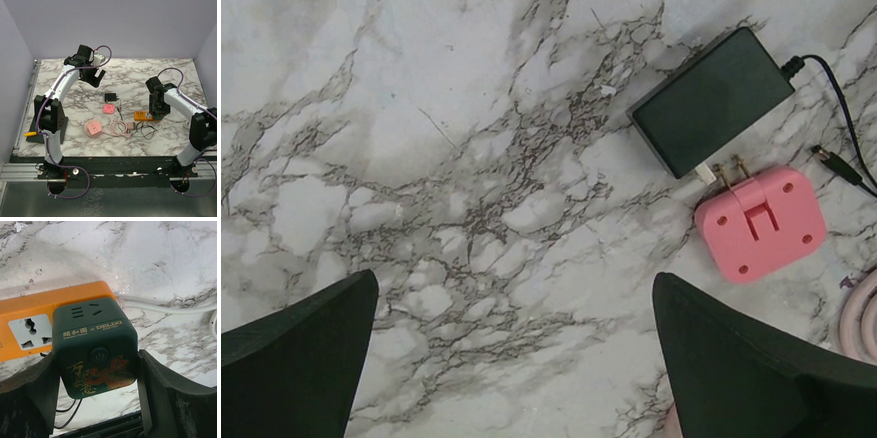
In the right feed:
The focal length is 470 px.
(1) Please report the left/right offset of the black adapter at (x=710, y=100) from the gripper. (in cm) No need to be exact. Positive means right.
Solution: 10
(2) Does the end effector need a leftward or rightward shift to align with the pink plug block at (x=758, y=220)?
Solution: right
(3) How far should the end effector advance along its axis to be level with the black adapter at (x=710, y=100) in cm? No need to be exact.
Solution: 12
